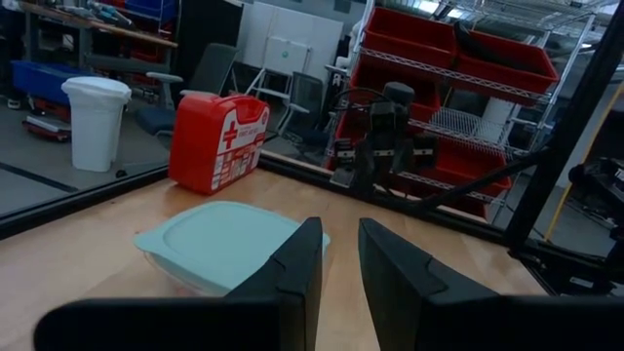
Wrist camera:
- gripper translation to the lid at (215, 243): Left by 10.6 cm, down by 10.9 cm and forward by 17.1 cm.
